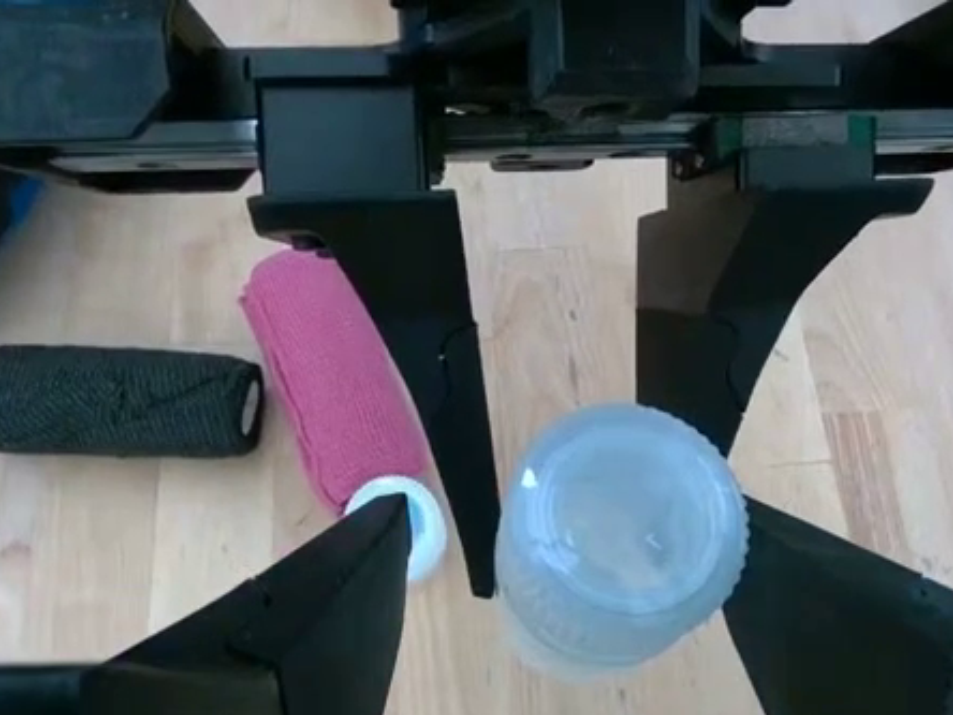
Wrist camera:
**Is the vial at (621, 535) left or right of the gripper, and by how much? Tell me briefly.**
0.2 inches to the right, approximately.

